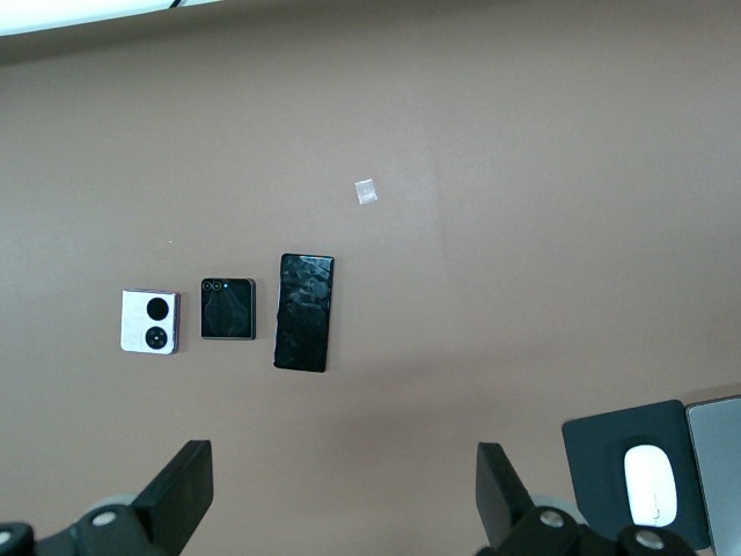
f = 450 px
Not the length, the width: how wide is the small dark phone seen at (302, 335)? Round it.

I'd estimate 7 centimeters.

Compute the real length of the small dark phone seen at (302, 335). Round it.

Best guess, 16 centimeters.

